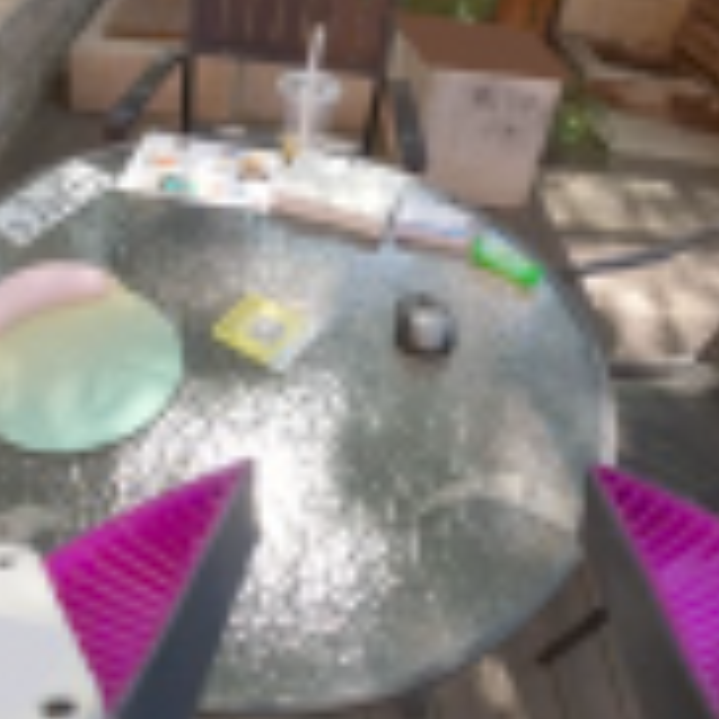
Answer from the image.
The distance between the lens and the spot at pixel <485, 588> is 55 cm.
Looking at the mouse at <509, 272> and the spot at pixel <414, 75>, the camera sits closer to the mouse at <509, 272>.
The camera sees the spot at pixel <3, 82> at a depth of 202 cm.
Of the spot at pixel <478, 98> and the spot at pixel <462, 422>, the shallower in depth is the spot at pixel <462, 422>.
